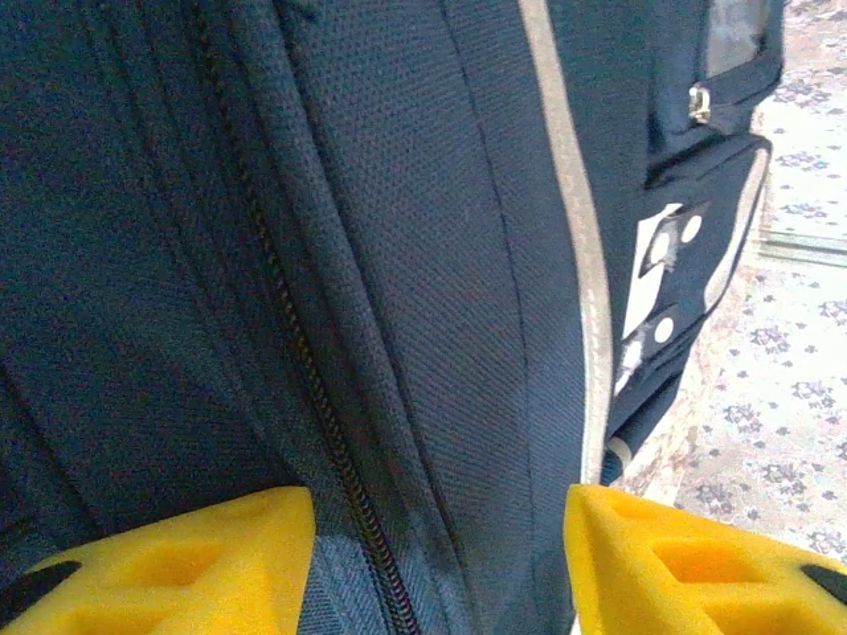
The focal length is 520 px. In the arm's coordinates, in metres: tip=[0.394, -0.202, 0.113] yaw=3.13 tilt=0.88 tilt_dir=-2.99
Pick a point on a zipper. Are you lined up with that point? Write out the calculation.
Zipper: pixel (392, 592)
Where the gripper would land if it went straight down: (431, 510)
Error right in the picture ~ -0.008 m
Error up in the picture ~ -0.013 m
Picture right, in the arm's axes = (cos(yaw), sin(yaw)) = (cos(3.13), sin(3.13)) = (-1.000, 0.012)
Picture up, in the arm's axes = (-sin(yaw), cos(yaw)) = (-0.012, -1.000)
Move = error right * picture right + error up * picture up = -0.008 * (-1.000, 0.012) + (-0.013) * (-0.012, -1.000) = (0.008, 0.013) m
Target = tip + move = (0.394, -0.202) + (0.008, 0.013) = (0.402, -0.189) m
Length of the move = sqrt(0.008**2 + 0.013**2) = 0.015 m
Lined up (within 0.02 m)? 0.015 < 0.02, so yes
